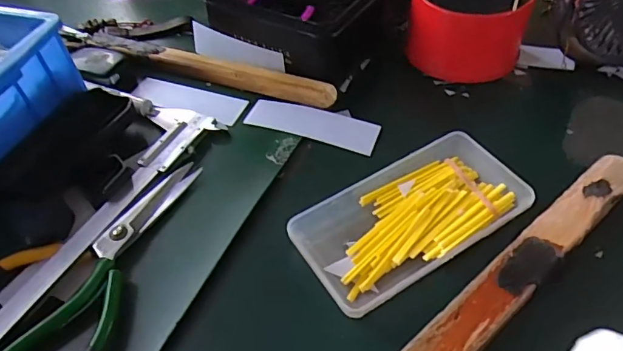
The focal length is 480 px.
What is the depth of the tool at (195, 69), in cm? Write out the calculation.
Opposite edges: (82, 40), (336, 98)
Real size across the line of sight ≈ 24.1 cm
Size in pixels = √((336 − 82)² + (98 − 40)²) = 261 px
Depth = focal length × real size / size in pixels = 480 × 24.1 / 261 = 44.3 cm
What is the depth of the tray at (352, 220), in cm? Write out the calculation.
Opposite edges: (315, 275), (498, 159)
Real size across the line of sight ≈ 14.8 cm
Size in pixels = √((498 − 315)² + (275 − 159)²) = 217 px
Depth = focal length × real size / size in pixels = 480 × 14.8 / 217 = 32.7 cm
